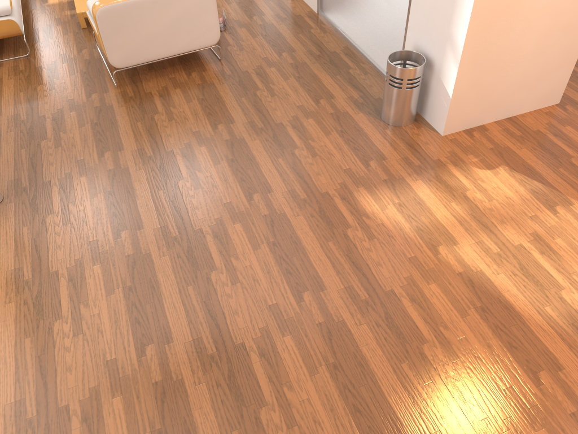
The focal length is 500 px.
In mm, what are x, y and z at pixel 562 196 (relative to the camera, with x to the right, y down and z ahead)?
(1638, -123, 2998)

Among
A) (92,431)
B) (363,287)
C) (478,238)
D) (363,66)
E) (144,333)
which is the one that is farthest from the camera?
(363,66)

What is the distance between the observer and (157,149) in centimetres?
343

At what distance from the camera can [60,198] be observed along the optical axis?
311 centimetres

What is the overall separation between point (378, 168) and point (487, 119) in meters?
0.93

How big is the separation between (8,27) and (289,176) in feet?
9.49

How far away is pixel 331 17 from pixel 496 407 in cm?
369

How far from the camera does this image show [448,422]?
208 centimetres

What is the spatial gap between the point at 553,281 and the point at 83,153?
118 inches

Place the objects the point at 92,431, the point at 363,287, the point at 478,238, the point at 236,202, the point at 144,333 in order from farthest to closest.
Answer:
the point at 236,202, the point at 478,238, the point at 363,287, the point at 144,333, the point at 92,431

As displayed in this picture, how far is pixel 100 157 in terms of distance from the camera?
3382 mm

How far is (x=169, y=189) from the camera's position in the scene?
314 centimetres

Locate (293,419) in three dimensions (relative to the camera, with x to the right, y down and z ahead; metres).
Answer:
(0.02, 0.85, 2.11)

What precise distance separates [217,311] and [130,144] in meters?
1.57

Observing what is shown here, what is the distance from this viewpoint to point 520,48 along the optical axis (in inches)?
125

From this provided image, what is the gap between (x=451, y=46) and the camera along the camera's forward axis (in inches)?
121

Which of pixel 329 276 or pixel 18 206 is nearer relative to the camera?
pixel 329 276

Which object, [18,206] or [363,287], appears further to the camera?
[18,206]

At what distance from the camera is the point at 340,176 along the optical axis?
3.18 m

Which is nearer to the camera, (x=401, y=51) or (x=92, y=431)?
(x=92, y=431)

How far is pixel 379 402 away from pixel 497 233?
124 cm

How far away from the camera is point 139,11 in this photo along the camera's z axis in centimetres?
366

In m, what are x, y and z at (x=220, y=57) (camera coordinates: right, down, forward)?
(-0.59, -1.37, 4.31)
